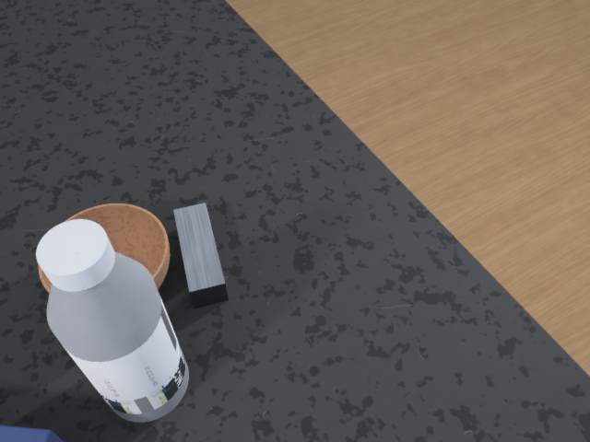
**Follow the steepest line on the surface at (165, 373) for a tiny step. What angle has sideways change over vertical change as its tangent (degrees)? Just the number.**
0

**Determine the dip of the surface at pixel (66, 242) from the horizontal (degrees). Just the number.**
0

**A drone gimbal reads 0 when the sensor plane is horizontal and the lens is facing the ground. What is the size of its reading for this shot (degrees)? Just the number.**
38

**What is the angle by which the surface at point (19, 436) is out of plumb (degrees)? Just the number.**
90

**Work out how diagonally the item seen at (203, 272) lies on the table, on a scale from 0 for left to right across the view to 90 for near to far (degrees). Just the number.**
74

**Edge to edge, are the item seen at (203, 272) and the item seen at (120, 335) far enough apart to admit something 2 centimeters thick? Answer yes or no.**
Yes

